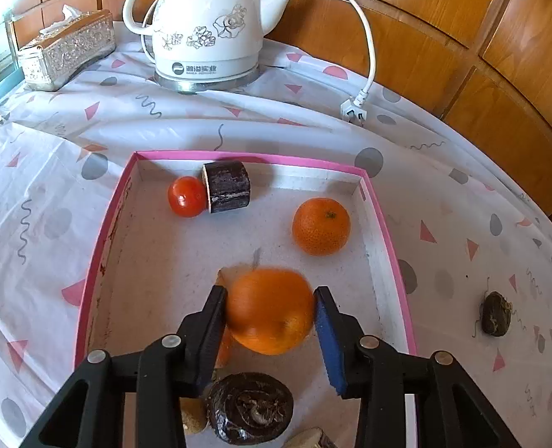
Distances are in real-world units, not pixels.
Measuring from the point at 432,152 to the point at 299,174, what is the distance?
0.24 meters

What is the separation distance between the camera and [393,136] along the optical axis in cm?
30.6

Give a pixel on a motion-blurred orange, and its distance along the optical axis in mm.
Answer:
(270,310), 104 mm

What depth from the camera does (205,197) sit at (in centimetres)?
16.8

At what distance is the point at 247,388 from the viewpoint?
10.7 centimetres

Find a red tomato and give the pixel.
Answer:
(187, 196)

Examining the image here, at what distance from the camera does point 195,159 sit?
0.18 metres

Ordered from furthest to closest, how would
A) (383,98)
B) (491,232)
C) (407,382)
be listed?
(383,98), (491,232), (407,382)

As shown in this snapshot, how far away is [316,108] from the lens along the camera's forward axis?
0.30 metres

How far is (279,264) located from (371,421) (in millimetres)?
133

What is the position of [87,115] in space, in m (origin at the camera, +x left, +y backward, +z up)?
(0.231, -0.232, 0.135)

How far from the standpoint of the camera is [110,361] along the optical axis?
6.0 cm

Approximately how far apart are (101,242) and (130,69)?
327 mm

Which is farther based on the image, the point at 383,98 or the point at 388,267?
the point at 383,98

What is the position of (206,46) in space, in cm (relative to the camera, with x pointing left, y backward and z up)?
(7.8, -23.5, 20.3)

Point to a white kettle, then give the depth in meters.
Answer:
(208, 18), 0.208 meters

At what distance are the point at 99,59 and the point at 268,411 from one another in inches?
22.19

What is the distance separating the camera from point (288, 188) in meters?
0.21

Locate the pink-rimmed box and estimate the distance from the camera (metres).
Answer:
[387,243], 0.167 metres

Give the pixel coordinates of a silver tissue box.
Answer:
[66, 49]

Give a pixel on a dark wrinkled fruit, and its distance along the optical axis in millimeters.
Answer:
(250, 408), 101 millimeters

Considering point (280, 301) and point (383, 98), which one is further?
point (383, 98)

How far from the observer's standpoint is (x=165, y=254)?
0.530 ft
